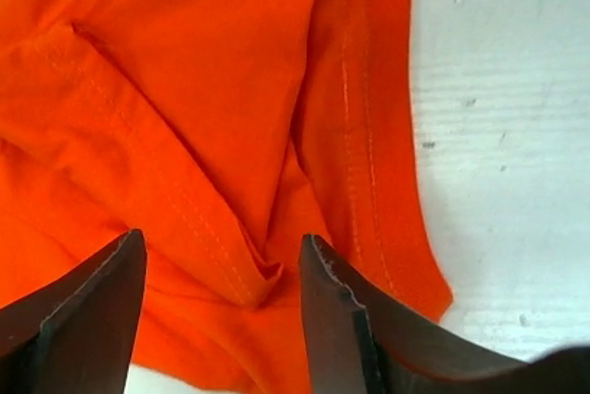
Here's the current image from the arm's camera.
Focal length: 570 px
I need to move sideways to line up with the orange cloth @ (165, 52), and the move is twenty-eight millimetres to the left.
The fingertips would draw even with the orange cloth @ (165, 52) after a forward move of one hundred thirteen millimetres.
